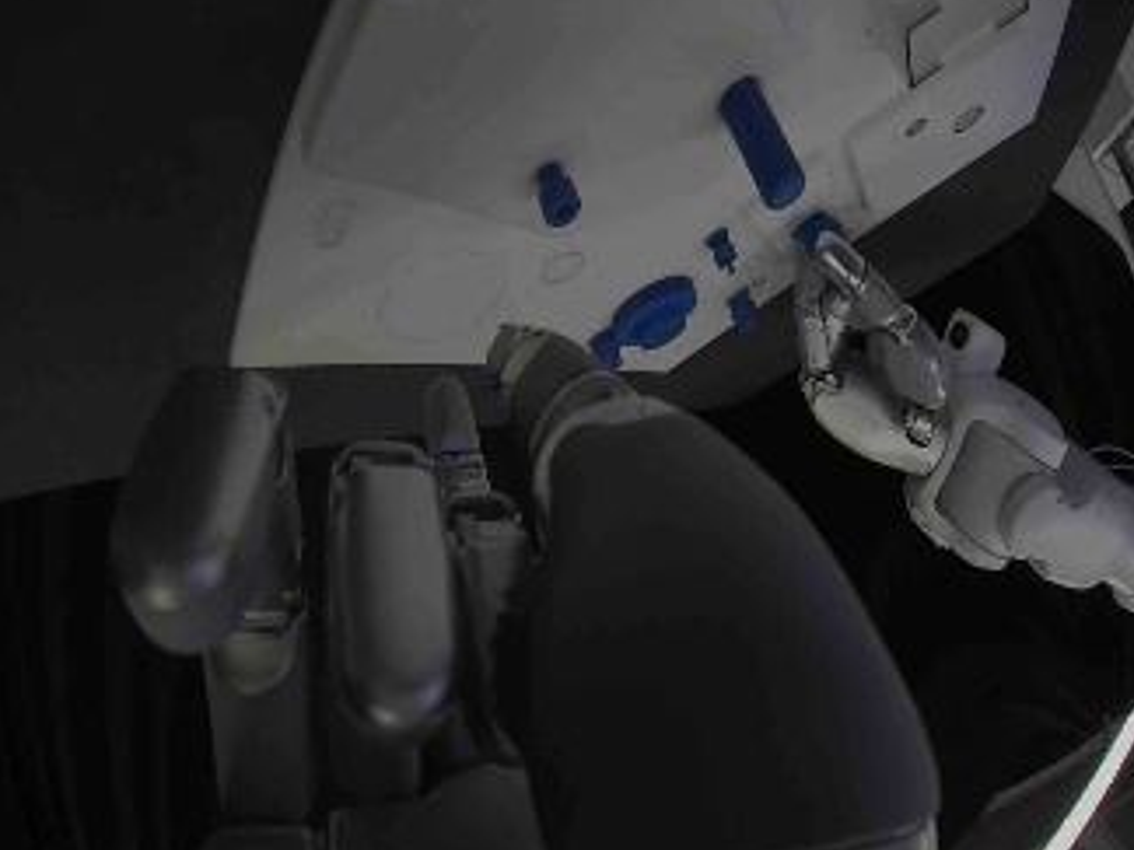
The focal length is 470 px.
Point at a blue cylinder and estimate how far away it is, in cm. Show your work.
Location: (757, 134)
Opposite edges: (733, 83), (792, 202)
Span in pixels = √((792 − 733)² + (202 − 83)²) = 133 px
True span ≈ 4.3 cm
Distance = focal length × true span / span in pixels = 470 × 4.3 / 133 = 15.2 cm
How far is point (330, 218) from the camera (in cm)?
15.1
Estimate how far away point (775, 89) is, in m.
0.150
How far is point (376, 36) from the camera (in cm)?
9.1
